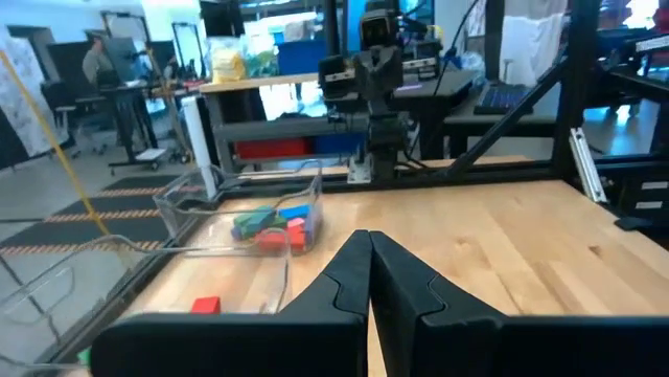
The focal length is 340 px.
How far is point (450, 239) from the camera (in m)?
0.519
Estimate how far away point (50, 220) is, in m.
2.928
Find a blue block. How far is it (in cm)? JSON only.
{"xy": [294, 213], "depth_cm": 59.1}
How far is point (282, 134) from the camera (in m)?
2.380
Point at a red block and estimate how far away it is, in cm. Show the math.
Pixel: (207, 304)
Edge pixels: (193, 305), (220, 305)
Size in the image = 220 - 193 = 27 px
Real size ≈ 3.2 cm
Depth = focal length * real size / size in the image = 340 * 3.2 / 27 = 40.3 cm
